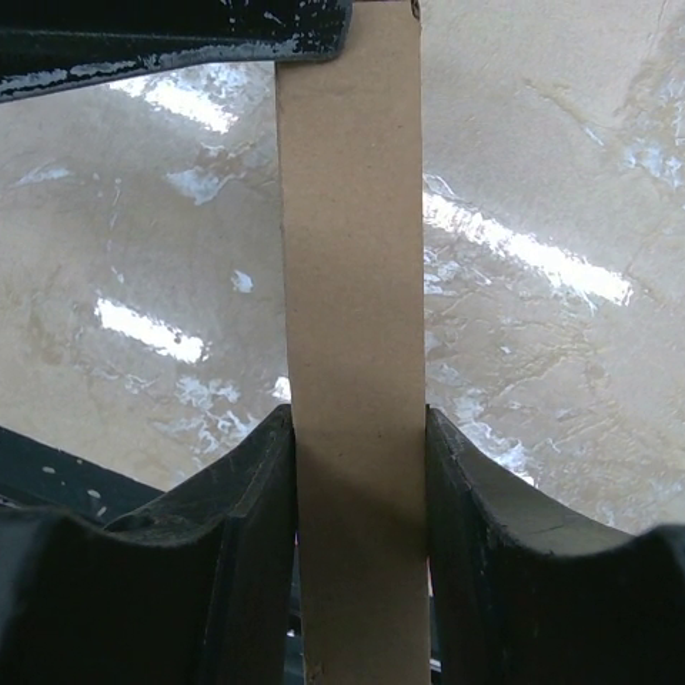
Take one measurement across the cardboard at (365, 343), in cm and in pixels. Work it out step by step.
Real span ≈ 2.9 cm
Opposite edges: (288, 345), (422, 342)
Span in the image = √((422 − 288)² + (345 − 342)²) = 134 px
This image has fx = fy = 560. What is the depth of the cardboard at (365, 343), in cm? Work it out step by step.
Distance from the camera = focal length × real span ÷ span in the image = 560 × 2.9 ÷ 134 = 12.1 cm
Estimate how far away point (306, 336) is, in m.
0.122
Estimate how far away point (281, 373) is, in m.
0.260
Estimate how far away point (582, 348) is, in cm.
25.7
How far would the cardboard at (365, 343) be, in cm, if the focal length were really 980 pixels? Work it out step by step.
Distance from the camera = focal length × real span ÷ span in the image = 980 × 2.9 ÷ 134 = 21.2 cm
